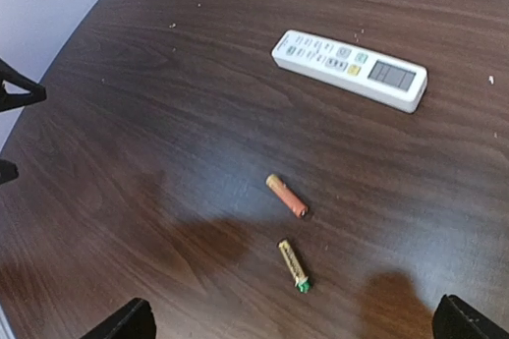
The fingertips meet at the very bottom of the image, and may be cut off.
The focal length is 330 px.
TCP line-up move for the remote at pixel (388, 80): 8.0 cm right / 3.0 cm up.
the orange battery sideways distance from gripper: 0.4 cm right.
